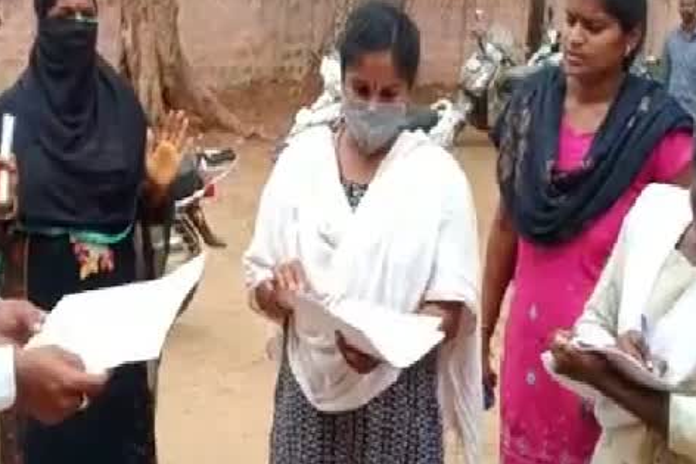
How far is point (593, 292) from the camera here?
2622 millimetres

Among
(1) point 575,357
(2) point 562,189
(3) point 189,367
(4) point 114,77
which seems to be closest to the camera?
(1) point 575,357

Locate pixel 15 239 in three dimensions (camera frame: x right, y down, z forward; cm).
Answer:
(-82, 2, 323)

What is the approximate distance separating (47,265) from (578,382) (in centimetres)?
154

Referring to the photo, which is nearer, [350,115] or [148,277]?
[350,115]

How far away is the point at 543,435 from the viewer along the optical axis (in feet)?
9.36

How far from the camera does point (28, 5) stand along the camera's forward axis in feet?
38.3

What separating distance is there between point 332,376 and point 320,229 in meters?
0.32

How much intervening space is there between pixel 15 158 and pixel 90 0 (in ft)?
1.45

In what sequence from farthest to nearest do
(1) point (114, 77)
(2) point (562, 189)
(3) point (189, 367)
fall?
1. (3) point (189, 367)
2. (1) point (114, 77)
3. (2) point (562, 189)

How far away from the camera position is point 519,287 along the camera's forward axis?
2931 mm

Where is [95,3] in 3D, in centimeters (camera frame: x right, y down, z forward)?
(-64, -58, 332)

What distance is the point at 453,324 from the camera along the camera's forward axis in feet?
9.39

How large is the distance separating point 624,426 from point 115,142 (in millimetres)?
1542

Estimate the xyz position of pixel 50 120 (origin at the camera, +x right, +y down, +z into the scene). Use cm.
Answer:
(-72, -27, 320)

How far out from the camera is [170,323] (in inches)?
78.1

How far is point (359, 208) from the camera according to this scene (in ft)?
9.35

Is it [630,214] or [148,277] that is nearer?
[630,214]

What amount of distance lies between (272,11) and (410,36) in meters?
11.6

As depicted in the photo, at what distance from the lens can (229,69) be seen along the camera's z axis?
45.2ft

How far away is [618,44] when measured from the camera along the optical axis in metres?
2.81

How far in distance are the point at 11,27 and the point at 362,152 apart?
9315 mm

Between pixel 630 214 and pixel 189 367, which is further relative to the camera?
pixel 189 367
